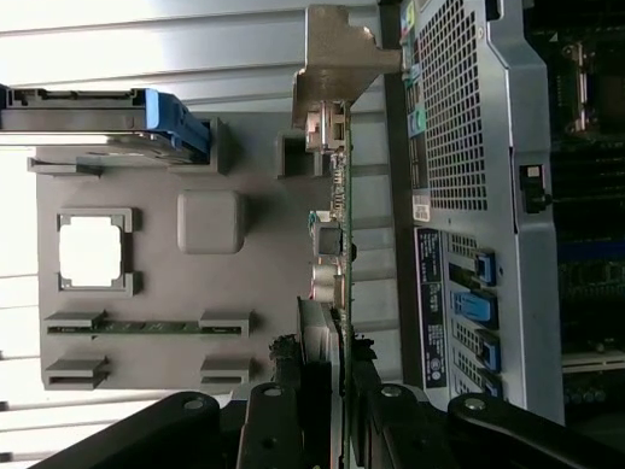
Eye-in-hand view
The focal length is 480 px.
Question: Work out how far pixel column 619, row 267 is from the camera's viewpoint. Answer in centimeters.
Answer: About 35.5 centimetres from the camera.

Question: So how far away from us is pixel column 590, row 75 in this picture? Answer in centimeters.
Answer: Around 34.0 centimetres.

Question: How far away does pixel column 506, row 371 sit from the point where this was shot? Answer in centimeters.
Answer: 21.8 centimetres from the camera.

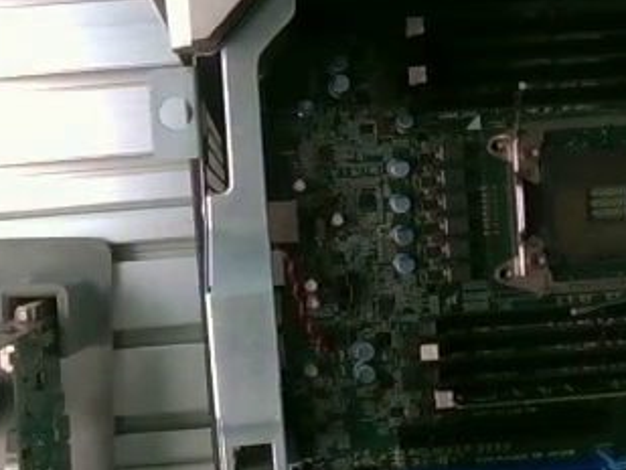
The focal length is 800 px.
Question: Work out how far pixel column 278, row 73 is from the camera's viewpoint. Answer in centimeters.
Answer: About 34.5 centimetres from the camera.

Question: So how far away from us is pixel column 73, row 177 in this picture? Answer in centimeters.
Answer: Around 36.2 centimetres.

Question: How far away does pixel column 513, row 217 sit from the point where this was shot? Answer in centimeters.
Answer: 34.8 centimetres from the camera.

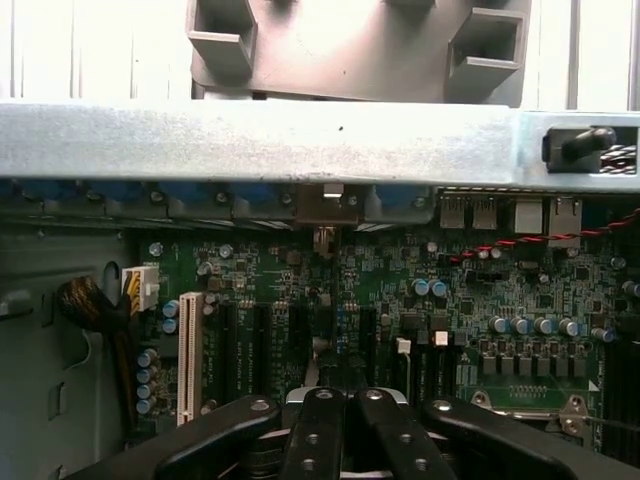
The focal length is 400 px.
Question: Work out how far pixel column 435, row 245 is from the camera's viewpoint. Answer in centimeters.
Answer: About 21.7 centimetres from the camera.

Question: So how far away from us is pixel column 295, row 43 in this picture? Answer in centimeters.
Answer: Around 24.5 centimetres.

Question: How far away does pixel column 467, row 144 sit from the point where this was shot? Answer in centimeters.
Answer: 8.0 centimetres from the camera.

